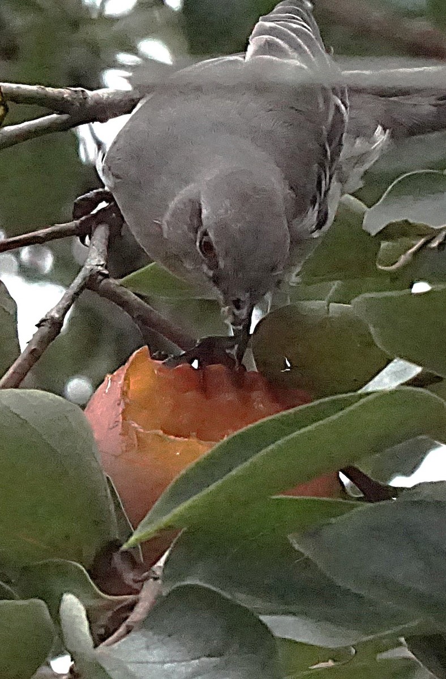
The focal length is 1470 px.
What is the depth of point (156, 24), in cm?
54.5
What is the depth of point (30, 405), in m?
0.33
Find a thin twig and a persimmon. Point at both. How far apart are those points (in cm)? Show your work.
Thin twig: pixel (141, 312), depth ≈ 42.5 cm
Persimmon: pixel (177, 424), depth ≈ 39.0 cm
Offset across the image ≈ 3.3 cm
Depth offset = 42.5 - 39.0 = 3.5 cm
Distance = √(offset across the image² + depth offset²) = √(3.3² + 3.5²) = 4.8 cm
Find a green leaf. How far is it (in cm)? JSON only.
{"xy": [279, 574], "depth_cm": 31.6}
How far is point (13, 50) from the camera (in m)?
0.56
